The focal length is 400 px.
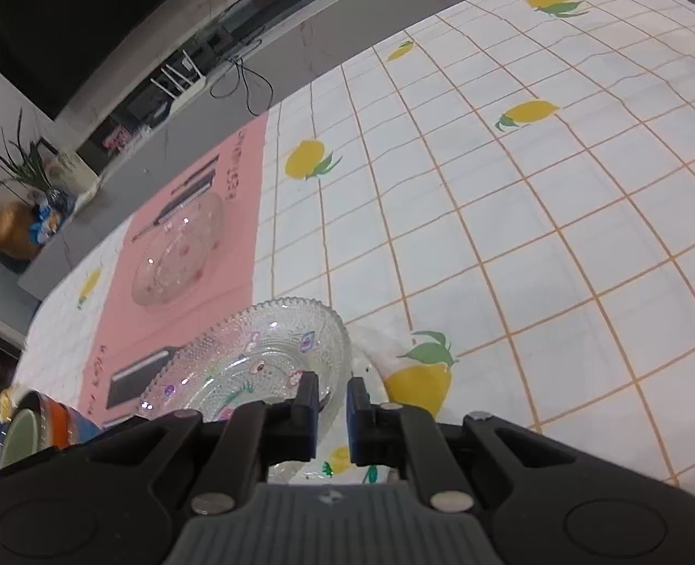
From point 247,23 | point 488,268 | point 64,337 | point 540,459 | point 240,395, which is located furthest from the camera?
point 247,23

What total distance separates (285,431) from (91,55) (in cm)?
188.6

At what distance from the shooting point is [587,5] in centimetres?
30.7

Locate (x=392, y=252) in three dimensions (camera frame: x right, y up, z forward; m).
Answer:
(0.030, 0.020, 0.268)

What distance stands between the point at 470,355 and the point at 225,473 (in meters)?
0.161

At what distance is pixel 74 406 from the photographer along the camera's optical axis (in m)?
0.408

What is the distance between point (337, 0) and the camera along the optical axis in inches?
47.18

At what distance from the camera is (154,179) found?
162.4cm

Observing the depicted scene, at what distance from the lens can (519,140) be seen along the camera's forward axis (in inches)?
10.27

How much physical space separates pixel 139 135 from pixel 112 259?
53.07 inches

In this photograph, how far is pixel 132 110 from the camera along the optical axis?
161.3 centimetres

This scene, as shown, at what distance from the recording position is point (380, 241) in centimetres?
27.9

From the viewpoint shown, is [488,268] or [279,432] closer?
[279,432]

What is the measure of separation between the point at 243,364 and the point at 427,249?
5.28 inches

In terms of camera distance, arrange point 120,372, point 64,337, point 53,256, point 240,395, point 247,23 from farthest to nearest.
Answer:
1. point 53,256
2. point 247,23
3. point 64,337
4. point 120,372
5. point 240,395

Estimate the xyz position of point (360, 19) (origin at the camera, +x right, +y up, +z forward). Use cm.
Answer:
(5.5, 94.9, 125.3)

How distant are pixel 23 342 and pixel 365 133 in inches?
107.55

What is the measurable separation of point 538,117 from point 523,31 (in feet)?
0.522

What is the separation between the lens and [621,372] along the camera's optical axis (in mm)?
152

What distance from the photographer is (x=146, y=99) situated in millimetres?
1572

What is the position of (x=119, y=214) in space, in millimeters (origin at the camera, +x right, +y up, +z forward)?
(-1091, 331, 1726)

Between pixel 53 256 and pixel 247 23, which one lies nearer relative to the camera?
pixel 247 23
